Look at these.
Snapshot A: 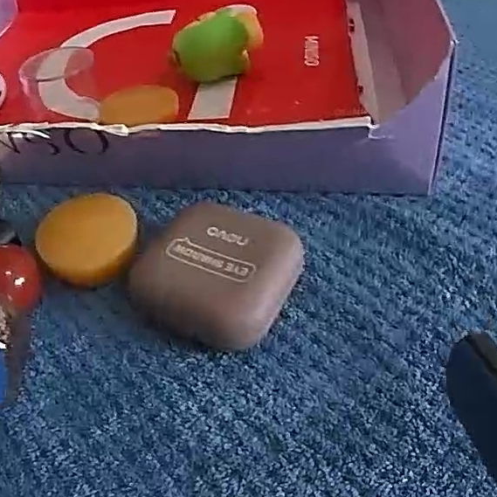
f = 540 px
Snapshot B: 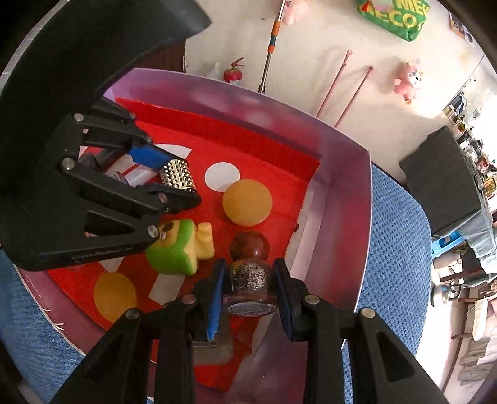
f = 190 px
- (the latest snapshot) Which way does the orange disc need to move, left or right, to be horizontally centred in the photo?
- right
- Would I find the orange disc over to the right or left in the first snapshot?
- left
